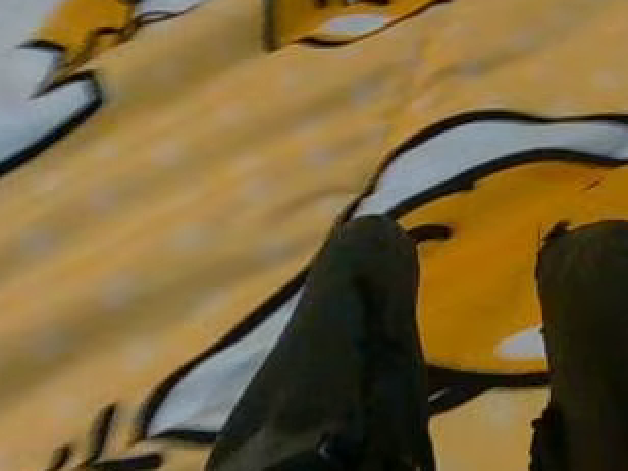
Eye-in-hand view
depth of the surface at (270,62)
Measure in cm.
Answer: About 36.2 cm.
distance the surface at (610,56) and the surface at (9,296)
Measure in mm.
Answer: They're about 252 mm apart.
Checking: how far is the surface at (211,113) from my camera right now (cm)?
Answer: The depth is 34.1 cm.
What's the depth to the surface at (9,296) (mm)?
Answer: It's 294 mm away.
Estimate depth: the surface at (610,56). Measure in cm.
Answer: It's about 33.5 cm away.
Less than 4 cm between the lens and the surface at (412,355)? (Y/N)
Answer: N
